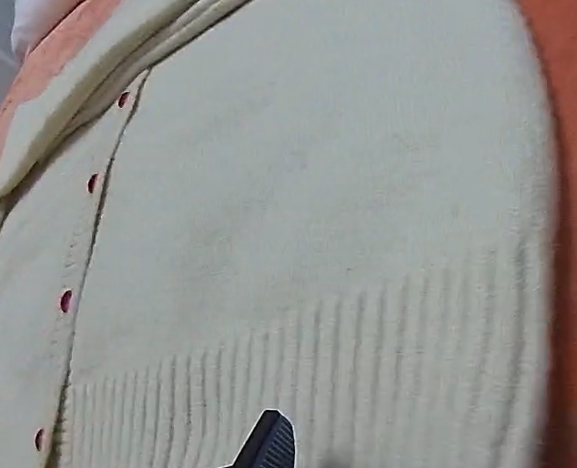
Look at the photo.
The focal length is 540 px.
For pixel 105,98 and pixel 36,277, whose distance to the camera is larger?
Pixel 105,98.
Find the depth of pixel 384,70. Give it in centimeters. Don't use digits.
Twenty centimetres.
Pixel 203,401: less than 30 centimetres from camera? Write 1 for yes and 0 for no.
1
